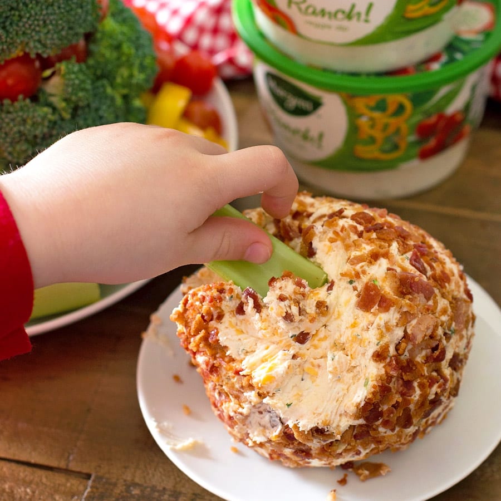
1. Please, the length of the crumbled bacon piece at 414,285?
Roughly 15 mm
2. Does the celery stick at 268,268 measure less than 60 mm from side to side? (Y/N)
Y
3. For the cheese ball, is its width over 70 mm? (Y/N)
Y
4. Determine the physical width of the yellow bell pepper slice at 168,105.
Roughly 18 mm
